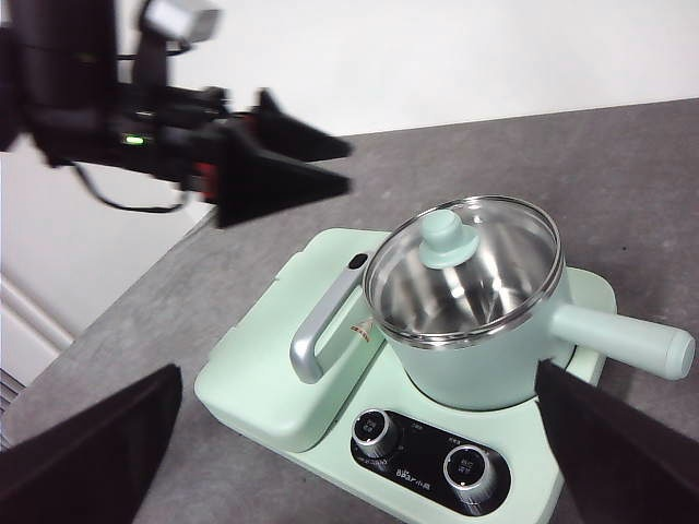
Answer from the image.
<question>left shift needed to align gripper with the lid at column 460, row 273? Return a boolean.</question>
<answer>False</answer>
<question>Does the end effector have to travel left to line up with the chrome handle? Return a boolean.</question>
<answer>True</answer>
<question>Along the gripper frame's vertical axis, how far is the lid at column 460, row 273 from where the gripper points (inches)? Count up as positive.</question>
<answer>-2.8</answer>
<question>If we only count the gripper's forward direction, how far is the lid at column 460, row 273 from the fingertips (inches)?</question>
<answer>9.4</answer>
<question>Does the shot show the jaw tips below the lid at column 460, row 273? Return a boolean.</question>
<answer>True</answer>
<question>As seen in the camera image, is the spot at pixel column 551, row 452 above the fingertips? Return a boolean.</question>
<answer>False</answer>
